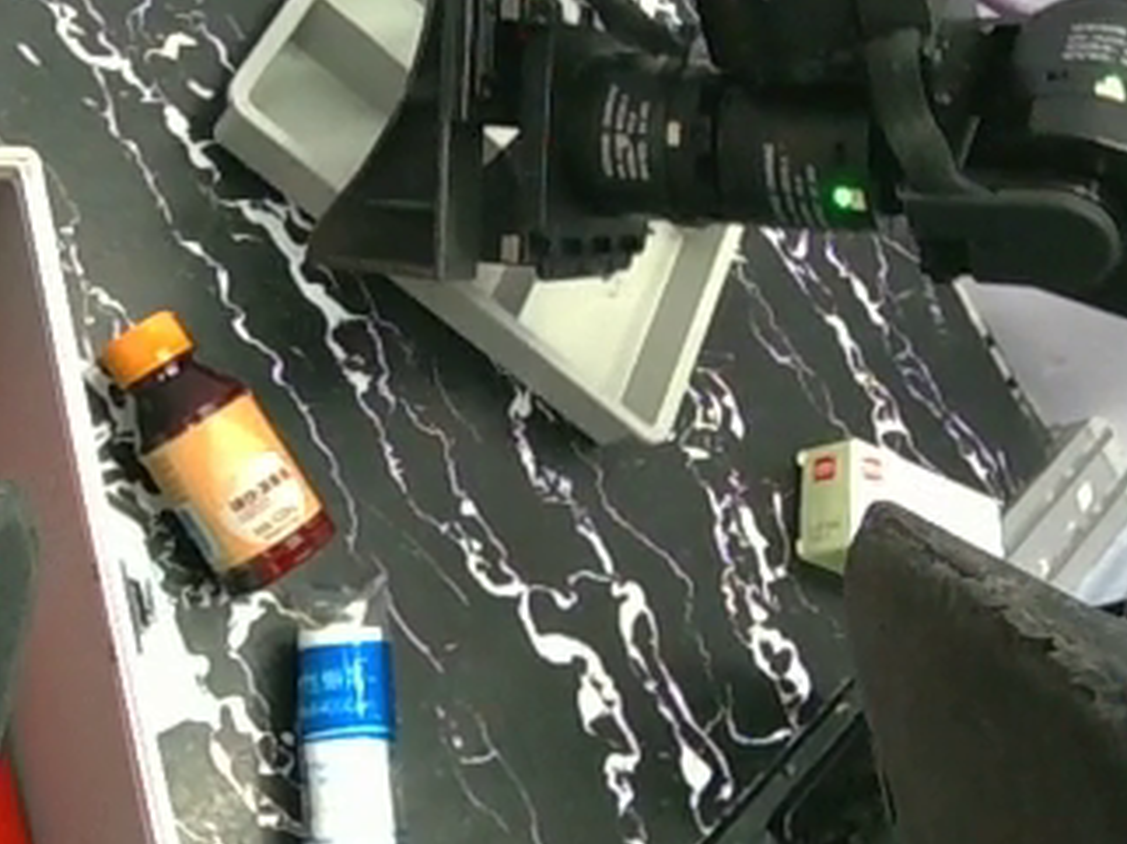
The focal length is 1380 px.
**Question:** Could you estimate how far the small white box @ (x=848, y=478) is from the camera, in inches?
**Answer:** 25.8 inches

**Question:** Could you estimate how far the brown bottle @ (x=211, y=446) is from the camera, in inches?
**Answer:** 18.2 inches

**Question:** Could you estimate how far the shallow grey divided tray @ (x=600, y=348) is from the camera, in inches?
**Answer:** 24.6 inches

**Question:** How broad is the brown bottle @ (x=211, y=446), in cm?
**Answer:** 4.2 centimeters

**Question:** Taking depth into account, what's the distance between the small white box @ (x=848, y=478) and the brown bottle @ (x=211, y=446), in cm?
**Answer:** 33.4 centimeters

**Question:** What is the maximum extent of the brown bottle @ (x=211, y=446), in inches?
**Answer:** 3.8 inches

